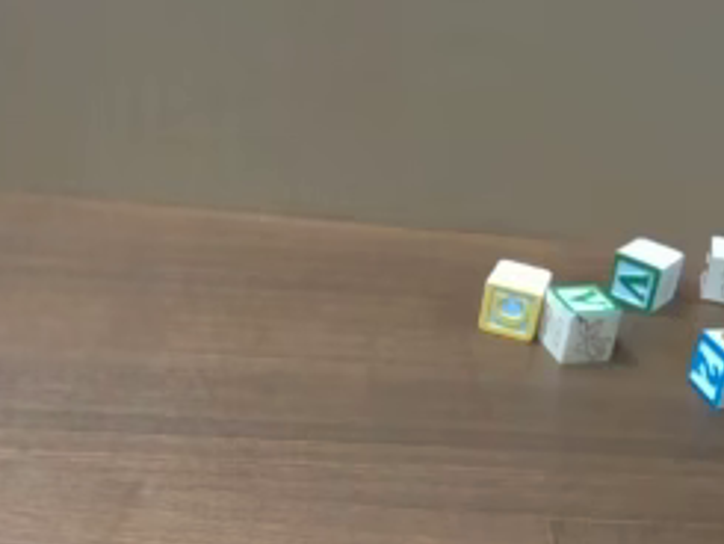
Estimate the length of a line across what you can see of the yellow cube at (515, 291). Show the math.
Actual span: about 4.0 cm
Endpoints: (502, 336), (523, 265)
Span in the image = sqrt((523 - 502)^2 + (336 - 265)^2) = 74 px
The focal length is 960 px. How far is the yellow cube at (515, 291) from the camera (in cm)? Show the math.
Distance = focal length * actual span / span in the image = 960 * 4.0 / 74 = 51.9 cm
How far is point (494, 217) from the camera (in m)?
0.634
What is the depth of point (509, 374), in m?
0.487
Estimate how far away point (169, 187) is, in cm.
63.3
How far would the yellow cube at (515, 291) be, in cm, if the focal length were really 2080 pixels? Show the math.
Distance = focal length * actual span / span in the image = 2080 * 4.0 / 74 = 112.4 cm
